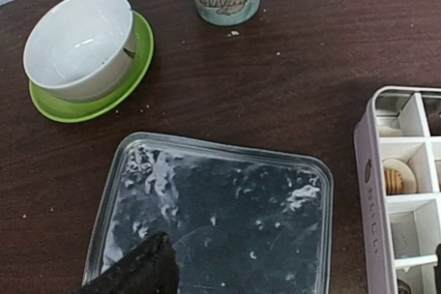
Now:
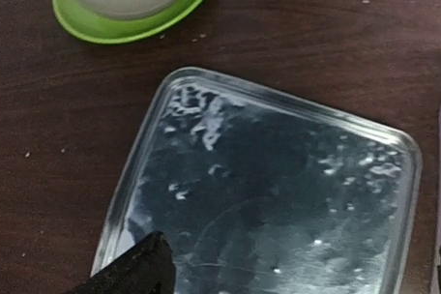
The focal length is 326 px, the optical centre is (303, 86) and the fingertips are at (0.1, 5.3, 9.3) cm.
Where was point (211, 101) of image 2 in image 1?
[157, 156]
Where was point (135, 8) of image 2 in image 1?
[93, 91]
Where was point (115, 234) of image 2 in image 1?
[96, 268]
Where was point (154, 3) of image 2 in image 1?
[106, 85]
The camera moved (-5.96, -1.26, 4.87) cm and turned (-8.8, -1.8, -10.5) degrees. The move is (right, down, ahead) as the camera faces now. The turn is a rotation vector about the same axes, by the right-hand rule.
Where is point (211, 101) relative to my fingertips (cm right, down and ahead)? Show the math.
Same point in image 1: (157, 156)
Lens distortion: too large to triangulate
Depth by eye ≈ 21.9 cm
Right of the camera ≈ -6.4 cm
Down from the camera ≈ 1.0 cm
From the fingertips = (right, down, depth) − fingertips = (-6.4, 1.0, 21.9) − (0.1, 5.3, 9.3) = (-6.5, -4.3, 12.6) cm
Is that point where the fingertips would close? no
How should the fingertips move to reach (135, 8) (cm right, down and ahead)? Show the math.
Same point in image 1: (93, 91)
Lens distortion: too large to triangulate
Depth by eye ≈ 19.1 cm
Right of the camera ≈ -11.0 cm
Down from the camera ≈ -5.2 cm
From the fingertips = (right, down, depth) − fingertips = (-11.0, -5.2, 19.1) − (0.1, 5.3, 9.3) = (-11.1, -10.5, 9.8) cm
Is that point where the fingertips would close? no
